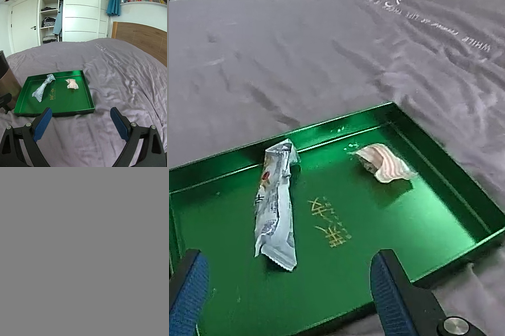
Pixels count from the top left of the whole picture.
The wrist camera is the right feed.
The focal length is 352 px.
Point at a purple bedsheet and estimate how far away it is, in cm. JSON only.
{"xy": [456, 56], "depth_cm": 55.2}
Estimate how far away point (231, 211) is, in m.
0.356
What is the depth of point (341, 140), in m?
0.425
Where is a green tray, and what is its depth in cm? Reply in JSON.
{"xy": [450, 182], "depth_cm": 34.9}
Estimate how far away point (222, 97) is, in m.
0.506
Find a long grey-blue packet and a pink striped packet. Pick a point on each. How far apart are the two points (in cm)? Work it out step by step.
Long grey-blue packet: pixel (276, 210), depth ≈ 31.1 cm
Pink striped packet: pixel (384, 164), depth ≈ 35.6 cm
Offset across the image ≈ 11.9 cm
Depth offset = 35.6 - 31.1 = 4.5 cm
Straight-line distance = √(offset across the image² + depth offset²) = √(11.9² + 4.5²) = 12.7 cm
